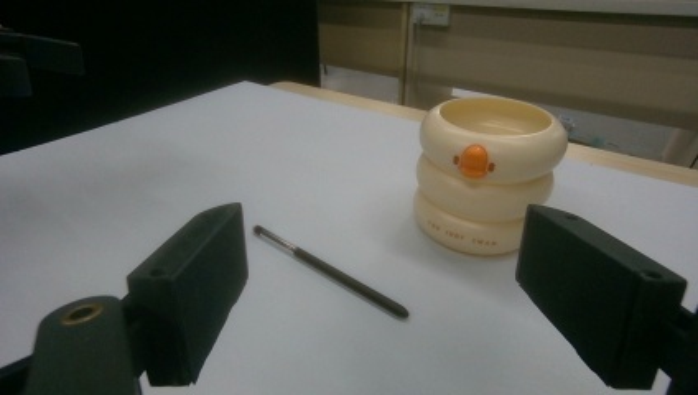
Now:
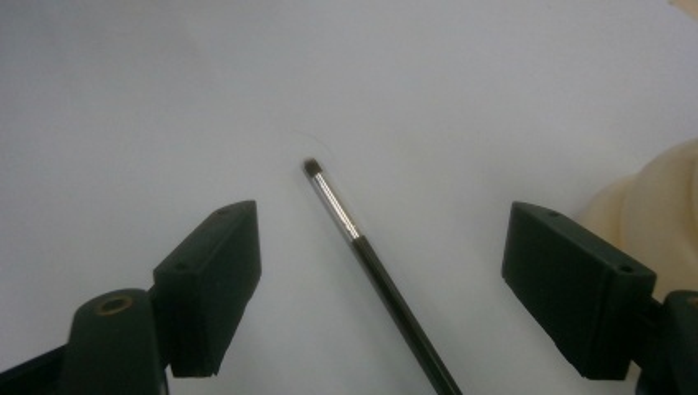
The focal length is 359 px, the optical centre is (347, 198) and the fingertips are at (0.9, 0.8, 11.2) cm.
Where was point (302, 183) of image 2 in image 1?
[254, 240]
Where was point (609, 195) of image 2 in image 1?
[417, 194]
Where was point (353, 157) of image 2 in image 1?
[281, 220]
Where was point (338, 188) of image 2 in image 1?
[277, 235]
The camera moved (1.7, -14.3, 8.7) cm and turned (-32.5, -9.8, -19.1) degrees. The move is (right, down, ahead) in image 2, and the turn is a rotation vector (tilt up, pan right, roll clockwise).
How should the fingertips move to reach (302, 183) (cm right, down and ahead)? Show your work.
In image 1: (254, 240)
Lens distortion: small
Corrected for the turn = (254, 240) rotated by (32.5, 9.8, 19.1) degrees = (338, 3)
Disparity in y = 3 − 183 = -180 px
Pixels from centre = 3 − 198 = -195 px
Depth = (focal length × move down − pixels from centre × move ahead) / disparity = (359 × (-14.3) − (-195) × 8.7) / (-180) = (-5133.7 − (-1696.5)) / (-180) = -3437.2 / (-180) = 19.1 cm
Right of the camera = (x − centre x) × depth / focal length = (302 − 347) × 19.1 / 359 = -2.4 cm
Down from the camera = (y − centre y) × depth / focal length = (183 − 198) × 19.1 / 359 = -0.8 cm
Offset = (right, down, depth) − fingertips = (-2.4, -0.8, 19.1) − (0.9, 0.8, 11.2) = (-3.3, -1.6, 7.9) cm
Between the fingers? no
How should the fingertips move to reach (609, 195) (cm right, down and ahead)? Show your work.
In image 1: (417, 194)
Lens distortion: small
Corrected for the turn = (417, 194) rotated by (32.5, 9.8, 19.1) degrees = (539, 5)
Disparity in y = 5 − 195 = -190 px
Pixels from centre = 5 − 198 = -193 px
Depth = (focal length × move down − pixels from centre × move ahead) / disparity = (359 × (-14.3) − (-193) × 8.7) / (-190) = (-5133.7 − (-1679.1)) / (-190) = -3454.6 / (-190) = 18.2 cm
Right of the camera ≈ 13.5 cm
Down from the camera ≈ -0.2 cm
Offset = (right, down, depth) − fingertips = (13.5, -0.2, 18.2) − (0.9, 0.8, 11.2) = (12.6, -1.0, 7.0) cm
Between the fingers? no
